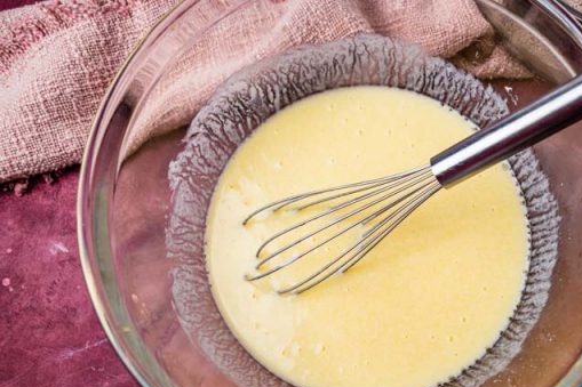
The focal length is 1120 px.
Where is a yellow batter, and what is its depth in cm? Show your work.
Location: (398, 279)
Edges: (265, 123), (464, 368)
Apparent size = sqrt((464 - 265)^2 + (368 - 123)^2) = 316 px
Actual size: about 16.0 cm
Depth = focal length * actual size / apparent size = 1120 * 16.0 / 316 = 56.7 cm
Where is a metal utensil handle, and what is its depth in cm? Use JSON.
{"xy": [560, 106], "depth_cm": 46.2}
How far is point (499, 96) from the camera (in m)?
0.590
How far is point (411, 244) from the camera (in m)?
0.569
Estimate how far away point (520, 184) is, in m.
0.585
